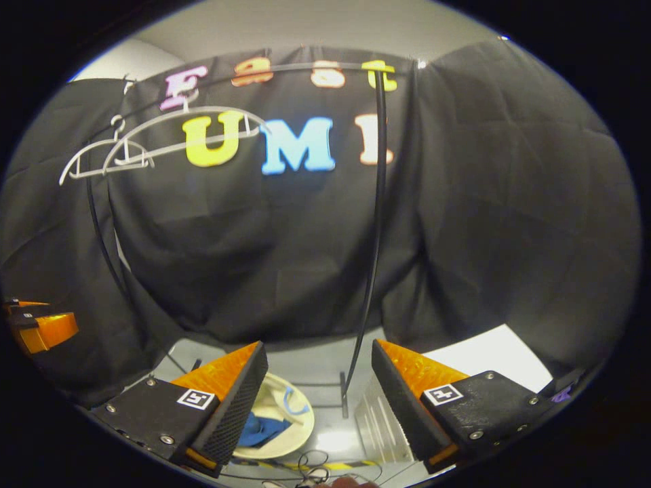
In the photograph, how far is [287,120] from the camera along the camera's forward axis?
2.819 feet

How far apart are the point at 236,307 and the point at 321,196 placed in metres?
0.840

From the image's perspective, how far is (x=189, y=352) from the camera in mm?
1123

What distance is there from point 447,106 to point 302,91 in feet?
2.257

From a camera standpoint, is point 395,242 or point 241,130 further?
point 395,242

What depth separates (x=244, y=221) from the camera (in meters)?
0.974

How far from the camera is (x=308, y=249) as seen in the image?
1067mm

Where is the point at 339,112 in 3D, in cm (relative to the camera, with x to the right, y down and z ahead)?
(7.4, -72.4, 87.4)

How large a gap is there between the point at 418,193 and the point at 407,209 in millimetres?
111

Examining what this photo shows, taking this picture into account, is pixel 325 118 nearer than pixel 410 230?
Yes

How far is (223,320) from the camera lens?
1140 mm

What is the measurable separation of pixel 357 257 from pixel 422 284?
0.413 metres

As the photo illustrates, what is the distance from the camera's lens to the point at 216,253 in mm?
979

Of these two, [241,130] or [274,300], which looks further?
[274,300]

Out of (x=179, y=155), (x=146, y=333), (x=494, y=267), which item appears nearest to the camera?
(x=494, y=267)

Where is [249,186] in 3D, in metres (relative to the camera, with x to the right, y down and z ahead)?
(-0.354, -0.310, 0.937)

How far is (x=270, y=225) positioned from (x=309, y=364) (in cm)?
95.7

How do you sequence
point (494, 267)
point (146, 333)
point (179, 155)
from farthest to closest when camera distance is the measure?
point (146, 333), point (179, 155), point (494, 267)

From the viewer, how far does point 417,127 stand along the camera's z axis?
34.43 inches

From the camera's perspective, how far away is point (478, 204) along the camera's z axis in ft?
2.092

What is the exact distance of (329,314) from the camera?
1.237 metres

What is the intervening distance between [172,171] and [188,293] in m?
0.770

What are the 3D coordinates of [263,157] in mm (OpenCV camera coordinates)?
(-284, -458, 906)
